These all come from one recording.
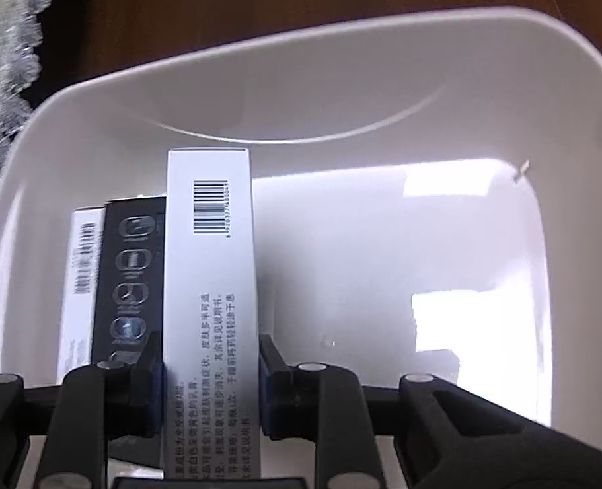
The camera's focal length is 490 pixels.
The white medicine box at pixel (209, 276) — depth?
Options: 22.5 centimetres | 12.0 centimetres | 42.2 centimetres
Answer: 12.0 centimetres
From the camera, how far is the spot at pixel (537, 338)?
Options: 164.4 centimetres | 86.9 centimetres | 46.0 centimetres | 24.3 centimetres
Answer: 24.3 centimetres
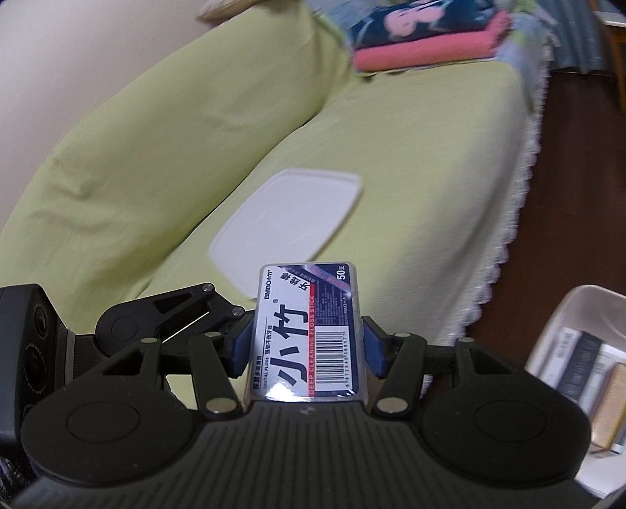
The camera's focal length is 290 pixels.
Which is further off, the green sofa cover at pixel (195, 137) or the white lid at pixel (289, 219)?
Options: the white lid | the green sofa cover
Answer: the green sofa cover
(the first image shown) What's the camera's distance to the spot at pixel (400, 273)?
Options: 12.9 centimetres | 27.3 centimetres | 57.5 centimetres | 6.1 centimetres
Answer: 27.3 centimetres
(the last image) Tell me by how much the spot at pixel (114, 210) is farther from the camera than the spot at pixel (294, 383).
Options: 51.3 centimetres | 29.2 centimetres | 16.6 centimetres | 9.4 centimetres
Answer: 51.3 centimetres
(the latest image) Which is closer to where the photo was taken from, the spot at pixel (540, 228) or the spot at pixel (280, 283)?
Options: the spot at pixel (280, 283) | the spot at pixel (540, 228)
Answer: the spot at pixel (280, 283)
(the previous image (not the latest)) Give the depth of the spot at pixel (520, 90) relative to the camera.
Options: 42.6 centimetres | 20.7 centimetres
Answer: 20.7 centimetres
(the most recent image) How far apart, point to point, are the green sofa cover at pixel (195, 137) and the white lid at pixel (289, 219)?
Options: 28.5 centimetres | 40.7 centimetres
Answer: 40.7 centimetres
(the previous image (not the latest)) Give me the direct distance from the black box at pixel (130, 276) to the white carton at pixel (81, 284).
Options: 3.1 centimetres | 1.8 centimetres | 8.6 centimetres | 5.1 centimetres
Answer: 3.1 centimetres
